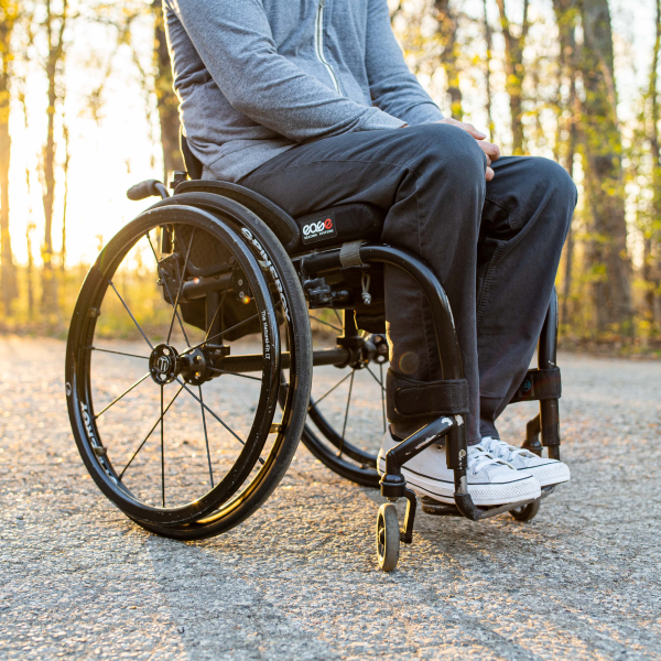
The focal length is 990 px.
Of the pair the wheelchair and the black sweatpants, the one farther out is the wheelchair.
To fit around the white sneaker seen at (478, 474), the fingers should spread 0.1 m.
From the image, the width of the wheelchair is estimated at 0.6 m.
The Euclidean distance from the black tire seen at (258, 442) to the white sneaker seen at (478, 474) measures 0.4 m.
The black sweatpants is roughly 0.4 m across.
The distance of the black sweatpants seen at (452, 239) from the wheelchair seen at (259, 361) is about 0.5 m.
